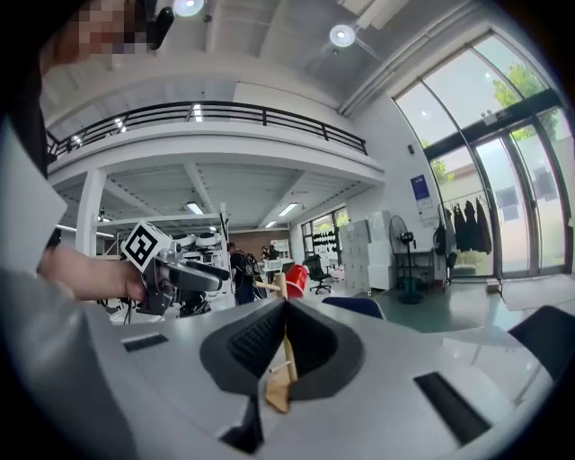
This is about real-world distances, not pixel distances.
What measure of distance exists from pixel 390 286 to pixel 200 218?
3.47m

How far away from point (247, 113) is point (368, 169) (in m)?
2.68

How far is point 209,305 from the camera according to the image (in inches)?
62.42

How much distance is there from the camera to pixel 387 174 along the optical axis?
8.713 feet

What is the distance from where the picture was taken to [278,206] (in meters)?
4.17

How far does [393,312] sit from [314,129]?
11.984ft

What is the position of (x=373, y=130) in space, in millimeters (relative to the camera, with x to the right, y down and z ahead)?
(2206, -2652, 2766)

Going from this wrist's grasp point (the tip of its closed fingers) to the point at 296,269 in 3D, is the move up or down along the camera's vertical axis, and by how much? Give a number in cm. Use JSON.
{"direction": "down", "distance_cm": 5.1}

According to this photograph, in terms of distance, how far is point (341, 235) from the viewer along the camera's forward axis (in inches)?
141.46

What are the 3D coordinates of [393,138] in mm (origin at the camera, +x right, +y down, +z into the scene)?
(2434, -2152, 2336)

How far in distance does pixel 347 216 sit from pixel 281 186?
7.234 feet

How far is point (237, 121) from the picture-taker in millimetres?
1885

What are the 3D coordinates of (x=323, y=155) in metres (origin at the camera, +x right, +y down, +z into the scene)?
(0.571, -1.267, 2.089)

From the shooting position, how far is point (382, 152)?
2.68m

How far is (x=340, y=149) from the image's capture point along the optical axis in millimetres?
2182

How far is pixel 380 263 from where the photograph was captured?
248.5 cm

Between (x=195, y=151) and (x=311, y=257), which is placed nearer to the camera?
(x=195, y=151)

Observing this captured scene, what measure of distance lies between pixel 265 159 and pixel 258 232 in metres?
4.06

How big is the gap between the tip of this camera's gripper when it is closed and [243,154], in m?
1.91

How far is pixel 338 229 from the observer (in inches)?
183.27

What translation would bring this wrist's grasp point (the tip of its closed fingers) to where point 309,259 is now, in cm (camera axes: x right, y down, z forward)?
(63.1, 89.0, 419.2)

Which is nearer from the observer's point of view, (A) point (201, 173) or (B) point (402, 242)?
(B) point (402, 242)

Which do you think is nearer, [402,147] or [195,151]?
[195,151]

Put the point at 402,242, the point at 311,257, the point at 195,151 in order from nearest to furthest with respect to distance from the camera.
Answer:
the point at 195,151 → the point at 402,242 → the point at 311,257

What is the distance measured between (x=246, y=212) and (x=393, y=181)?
4.53 meters

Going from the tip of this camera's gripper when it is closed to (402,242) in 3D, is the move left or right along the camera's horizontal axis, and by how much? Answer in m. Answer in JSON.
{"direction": "right", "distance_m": 1.860}

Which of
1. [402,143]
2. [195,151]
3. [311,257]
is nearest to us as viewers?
[195,151]
